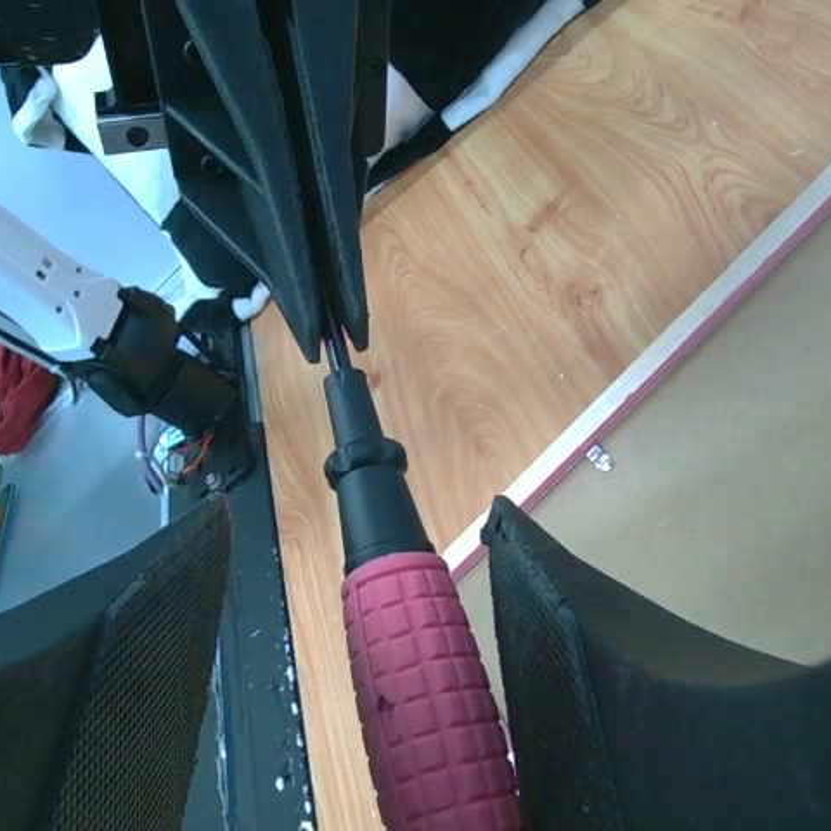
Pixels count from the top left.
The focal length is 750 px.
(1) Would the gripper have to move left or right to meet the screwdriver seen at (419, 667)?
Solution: right
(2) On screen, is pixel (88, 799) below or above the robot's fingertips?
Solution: below
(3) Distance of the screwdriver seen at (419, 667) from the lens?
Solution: 10.9 cm
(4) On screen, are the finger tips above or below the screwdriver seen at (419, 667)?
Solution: above
